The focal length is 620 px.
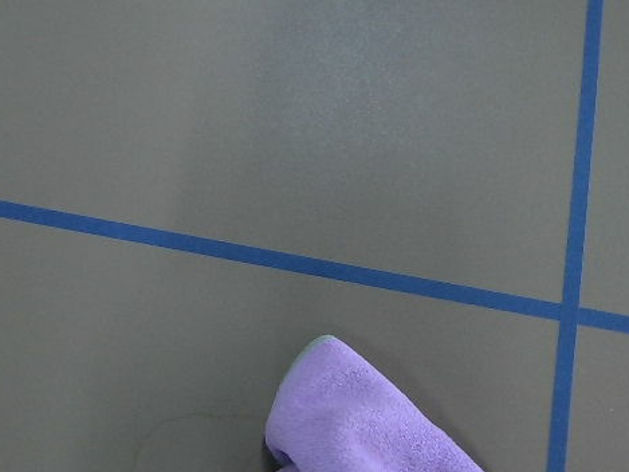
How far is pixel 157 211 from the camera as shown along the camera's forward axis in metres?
0.37

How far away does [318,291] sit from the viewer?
0.36m

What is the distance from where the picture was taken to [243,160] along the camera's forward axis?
1.237 ft

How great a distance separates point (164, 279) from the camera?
0.36m

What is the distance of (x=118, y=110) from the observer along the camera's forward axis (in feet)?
1.25

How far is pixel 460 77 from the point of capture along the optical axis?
0.39 meters

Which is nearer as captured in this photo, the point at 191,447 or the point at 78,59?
the point at 191,447

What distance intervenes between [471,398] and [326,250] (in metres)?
0.12

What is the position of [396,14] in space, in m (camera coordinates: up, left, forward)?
(0.144, -0.053, 0.398)

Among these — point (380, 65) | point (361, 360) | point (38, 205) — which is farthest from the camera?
point (380, 65)

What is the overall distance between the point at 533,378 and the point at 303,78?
8.80 inches

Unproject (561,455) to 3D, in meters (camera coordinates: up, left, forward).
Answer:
(-0.120, -0.135, 0.355)

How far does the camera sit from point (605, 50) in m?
0.40

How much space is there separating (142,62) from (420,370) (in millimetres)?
253

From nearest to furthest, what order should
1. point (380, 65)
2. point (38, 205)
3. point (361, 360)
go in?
point (361, 360), point (38, 205), point (380, 65)

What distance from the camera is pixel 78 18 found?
1.277 ft

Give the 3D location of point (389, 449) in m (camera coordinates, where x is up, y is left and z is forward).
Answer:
(-0.106, -0.037, 0.315)

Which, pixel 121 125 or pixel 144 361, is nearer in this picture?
pixel 144 361

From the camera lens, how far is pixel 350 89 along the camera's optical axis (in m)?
0.39

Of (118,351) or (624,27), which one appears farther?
(624,27)

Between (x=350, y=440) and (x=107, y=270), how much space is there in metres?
0.17

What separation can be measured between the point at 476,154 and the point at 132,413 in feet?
0.83

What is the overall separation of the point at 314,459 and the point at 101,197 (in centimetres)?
19.6
